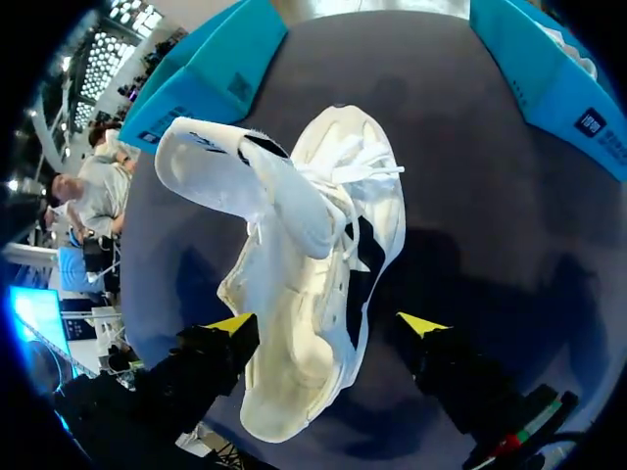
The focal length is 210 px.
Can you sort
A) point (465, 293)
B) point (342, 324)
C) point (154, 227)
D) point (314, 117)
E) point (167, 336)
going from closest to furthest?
point (342, 324)
point (465, 293)
point (314, 117)
point (167, 336)
point (154, 227)

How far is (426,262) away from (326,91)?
247mm

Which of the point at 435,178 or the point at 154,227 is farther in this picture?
the point at 154,227

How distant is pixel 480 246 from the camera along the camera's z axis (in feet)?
0.530

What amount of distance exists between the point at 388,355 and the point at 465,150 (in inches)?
9.13

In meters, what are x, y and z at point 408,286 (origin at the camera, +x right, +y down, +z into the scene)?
(0.077, 0.044, 0.183)

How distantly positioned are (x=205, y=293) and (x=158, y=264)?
181 millimetres

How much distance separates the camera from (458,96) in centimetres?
17.1

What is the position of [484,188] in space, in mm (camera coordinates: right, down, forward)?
(162, -54, 162)

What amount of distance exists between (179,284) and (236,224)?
176mm

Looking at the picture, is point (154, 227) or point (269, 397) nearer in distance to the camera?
point (269, 397)

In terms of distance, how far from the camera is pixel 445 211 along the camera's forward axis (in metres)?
0.176

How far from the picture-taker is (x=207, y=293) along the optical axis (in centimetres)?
26.3

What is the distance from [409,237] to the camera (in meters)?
0.186

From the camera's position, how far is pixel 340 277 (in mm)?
102

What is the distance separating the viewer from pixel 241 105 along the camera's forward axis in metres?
0.244

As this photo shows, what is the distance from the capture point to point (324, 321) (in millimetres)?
90

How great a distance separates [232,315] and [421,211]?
26.1cm

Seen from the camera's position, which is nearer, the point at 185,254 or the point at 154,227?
the point at 185,254

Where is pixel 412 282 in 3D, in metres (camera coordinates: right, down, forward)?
(0.081, 0.040, 0.181)

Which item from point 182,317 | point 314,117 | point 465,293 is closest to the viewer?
point 465,293

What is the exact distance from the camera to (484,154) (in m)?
0.162
